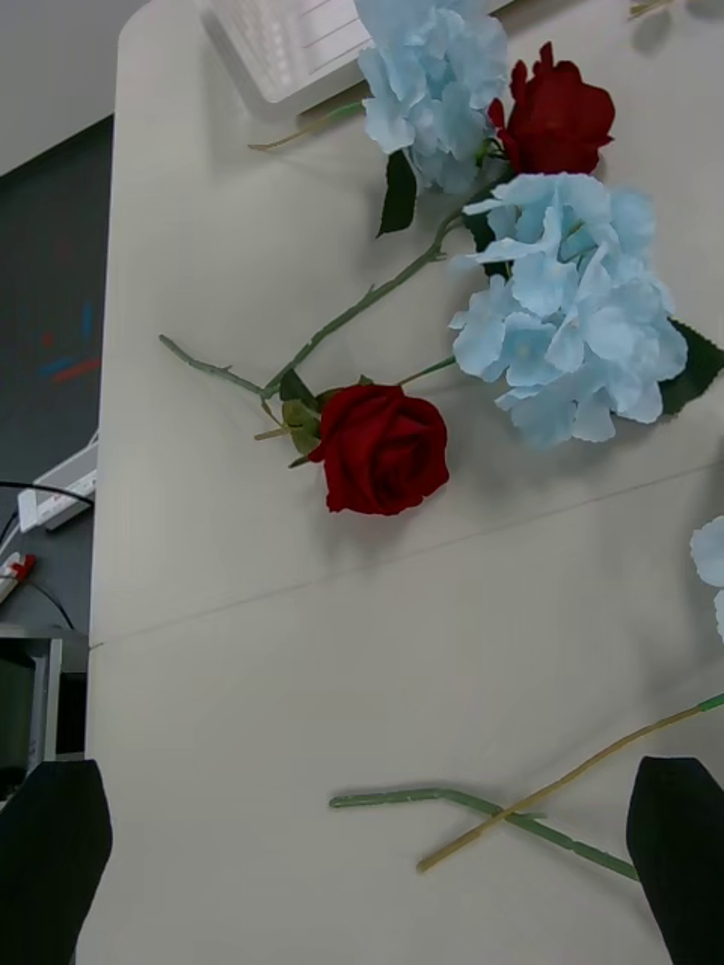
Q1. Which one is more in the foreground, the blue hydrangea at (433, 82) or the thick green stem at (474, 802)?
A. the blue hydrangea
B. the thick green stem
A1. B

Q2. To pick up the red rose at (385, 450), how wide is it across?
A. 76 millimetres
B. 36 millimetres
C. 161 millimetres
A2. A

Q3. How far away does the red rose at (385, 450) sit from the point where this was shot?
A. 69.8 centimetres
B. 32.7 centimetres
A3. B

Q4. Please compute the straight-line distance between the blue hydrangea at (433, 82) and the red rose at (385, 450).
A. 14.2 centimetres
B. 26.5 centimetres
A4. B

